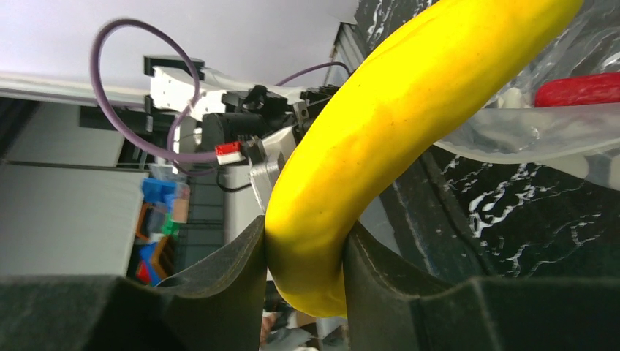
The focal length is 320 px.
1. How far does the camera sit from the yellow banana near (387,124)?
8.9 cm
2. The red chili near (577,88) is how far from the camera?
26.0 cm
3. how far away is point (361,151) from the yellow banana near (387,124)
1.1 cm
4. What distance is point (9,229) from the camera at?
232.3 cm
